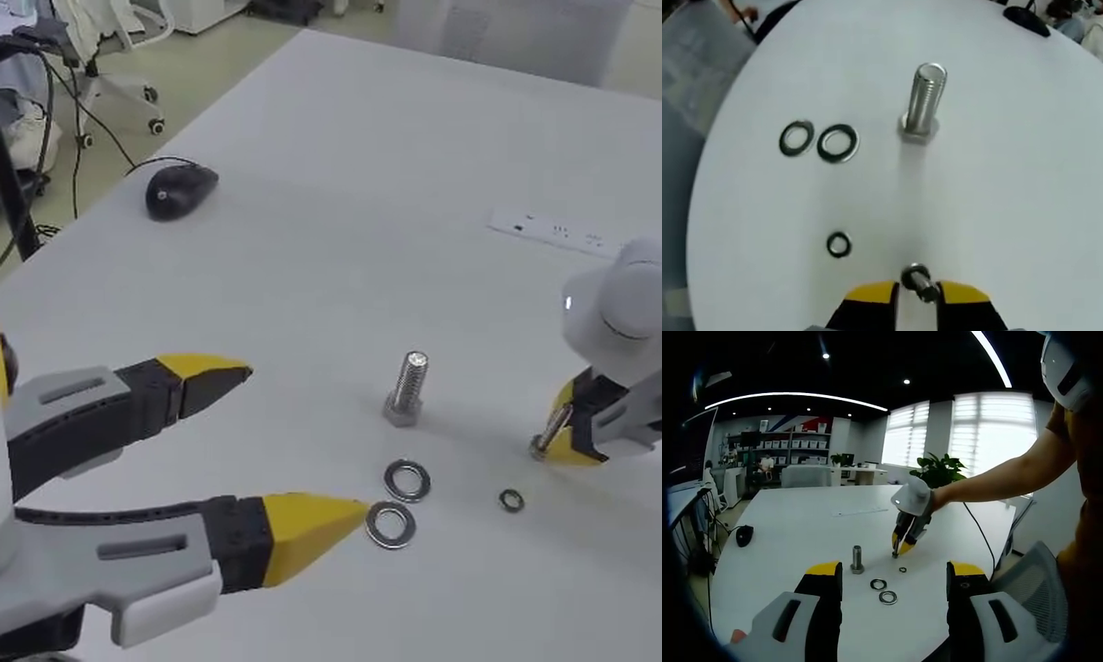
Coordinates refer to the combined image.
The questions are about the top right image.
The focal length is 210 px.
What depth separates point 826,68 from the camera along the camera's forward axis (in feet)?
0.66

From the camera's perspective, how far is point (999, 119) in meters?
0.17

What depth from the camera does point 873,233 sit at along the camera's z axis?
138 millimetres

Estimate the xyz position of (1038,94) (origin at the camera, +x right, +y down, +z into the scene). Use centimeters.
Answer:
(18.5, -9.5, 19.0)

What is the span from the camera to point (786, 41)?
0.24 meters

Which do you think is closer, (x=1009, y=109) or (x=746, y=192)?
(x=746, y=192)

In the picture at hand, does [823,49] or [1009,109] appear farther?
[823,49]

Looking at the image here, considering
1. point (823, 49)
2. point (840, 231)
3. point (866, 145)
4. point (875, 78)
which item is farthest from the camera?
point (823, 49)

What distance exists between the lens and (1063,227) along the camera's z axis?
0.431ft

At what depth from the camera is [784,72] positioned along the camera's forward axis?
20.6cm

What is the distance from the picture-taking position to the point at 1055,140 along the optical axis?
0.17 metres

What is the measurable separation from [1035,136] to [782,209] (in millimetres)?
242

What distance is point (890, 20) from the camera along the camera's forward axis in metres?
0.24

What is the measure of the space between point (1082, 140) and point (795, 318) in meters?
0.36

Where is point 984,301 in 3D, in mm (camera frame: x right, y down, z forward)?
(42, 57, 65)

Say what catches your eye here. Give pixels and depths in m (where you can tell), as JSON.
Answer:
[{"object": "small bolt", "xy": [918, 279]}, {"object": "small washer", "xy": [840, 242], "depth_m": 0.136}, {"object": "large bolt", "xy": [922, 100], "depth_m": 0.124}]

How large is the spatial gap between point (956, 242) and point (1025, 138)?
0.413 feet

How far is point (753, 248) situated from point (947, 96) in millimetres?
217
